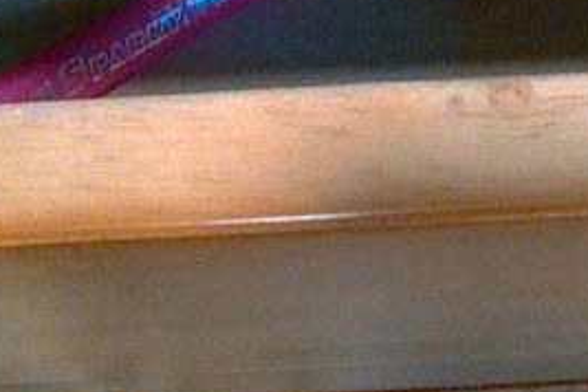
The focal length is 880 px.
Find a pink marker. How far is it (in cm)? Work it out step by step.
Position in the image: (146, 16)
Edges: (120, 5), (153, 63)
Apparent size = sqrt((153 - 120)^2 + (63 - 5)^2) = 67 px
Physical size: about 1.5 cm
Depth = focal length * physical size / apparent size = 880 * 1.5 / 67 = 19.7 cm
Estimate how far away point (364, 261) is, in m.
0.073
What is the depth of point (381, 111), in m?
0.066
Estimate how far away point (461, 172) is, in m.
0.067
